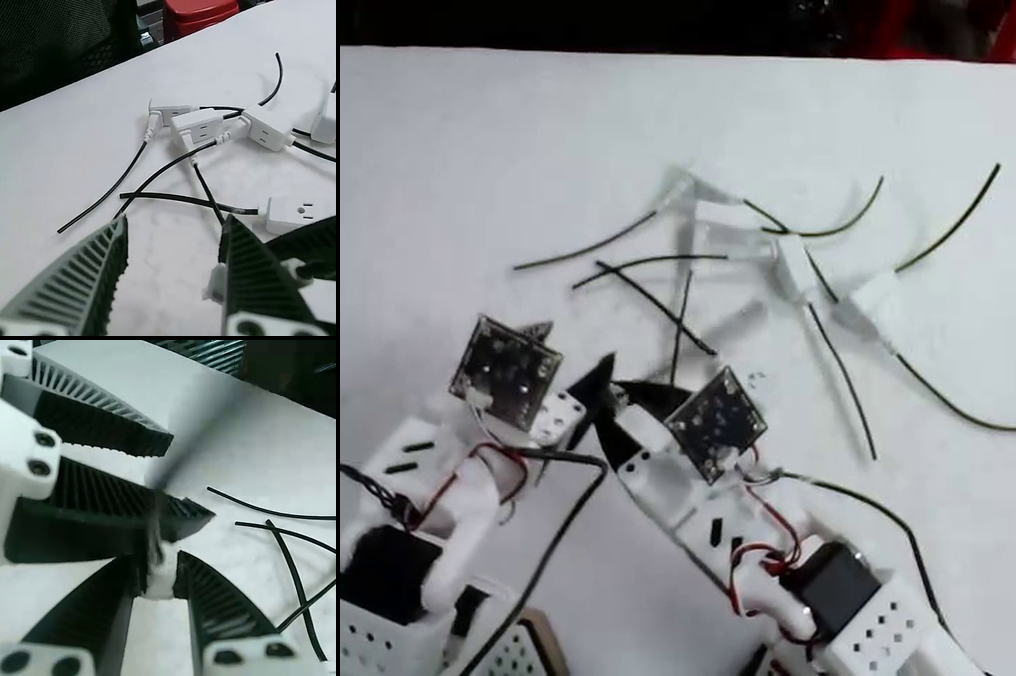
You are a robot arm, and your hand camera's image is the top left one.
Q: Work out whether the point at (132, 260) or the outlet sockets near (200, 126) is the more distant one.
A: The outlet sockets near (200, 126) is the farther one.
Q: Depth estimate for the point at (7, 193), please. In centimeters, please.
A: 28.5 centimeters, roughly.
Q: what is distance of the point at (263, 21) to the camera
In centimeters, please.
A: The depth is 39.0 centimeters.
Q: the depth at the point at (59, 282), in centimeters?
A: It's roughly 9.1 centimeters from the lens.
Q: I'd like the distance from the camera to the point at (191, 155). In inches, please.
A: Somewhere near 11.1 inches.
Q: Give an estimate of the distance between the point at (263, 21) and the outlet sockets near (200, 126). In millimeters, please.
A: I get 183 millimeters.
